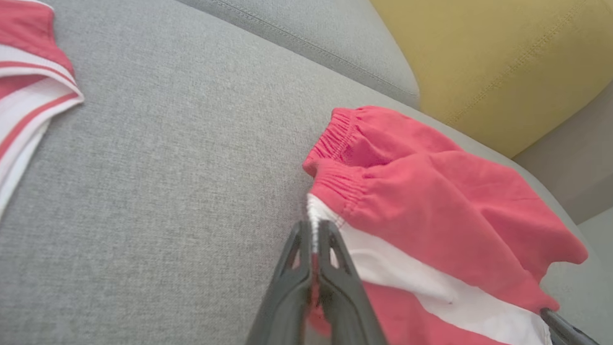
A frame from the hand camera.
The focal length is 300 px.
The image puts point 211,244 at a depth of 14.9 cm.
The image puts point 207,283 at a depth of 13.7 cm.
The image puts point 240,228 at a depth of 16.3 cm.
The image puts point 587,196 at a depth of 70.1 cm.
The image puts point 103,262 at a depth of 12.2 cm.
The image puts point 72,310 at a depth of 10.8 cm.
